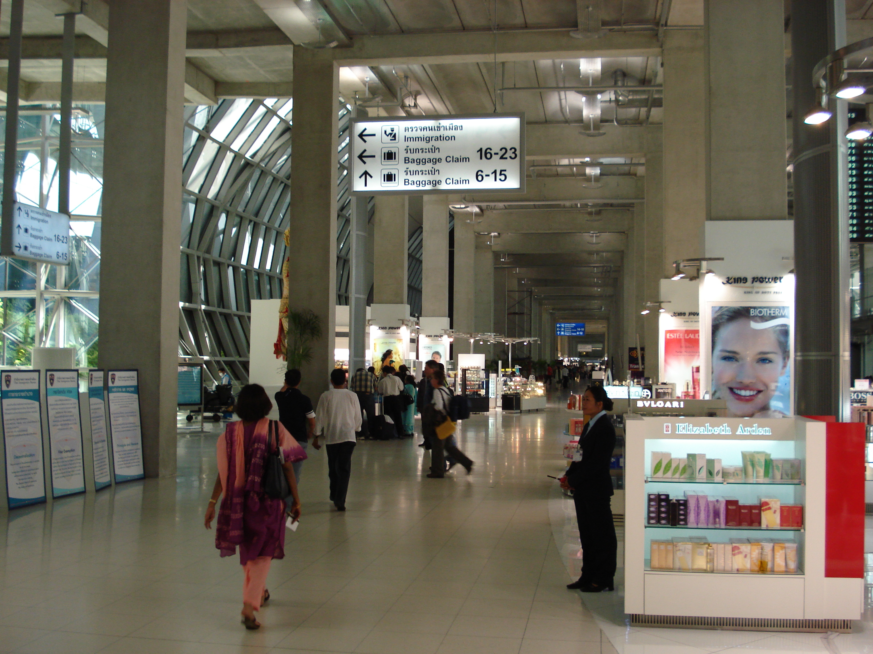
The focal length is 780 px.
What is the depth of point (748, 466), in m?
4.51
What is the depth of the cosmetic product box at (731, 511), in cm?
445.3
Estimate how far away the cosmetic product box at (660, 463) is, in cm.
455.1
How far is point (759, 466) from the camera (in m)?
4.51
